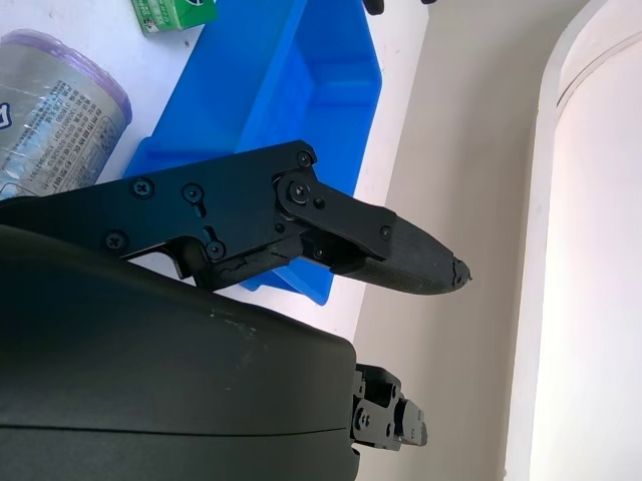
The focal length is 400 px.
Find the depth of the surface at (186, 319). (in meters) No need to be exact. Somewhere near 0.06 meters.
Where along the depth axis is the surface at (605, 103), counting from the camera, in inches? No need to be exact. Approximately 28 inches.
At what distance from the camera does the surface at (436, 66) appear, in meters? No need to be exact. About 0.79 meters.
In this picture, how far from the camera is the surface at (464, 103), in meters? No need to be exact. The depth is 0.77 meters.
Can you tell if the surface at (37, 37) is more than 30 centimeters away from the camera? no
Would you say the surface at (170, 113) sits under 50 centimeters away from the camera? yes
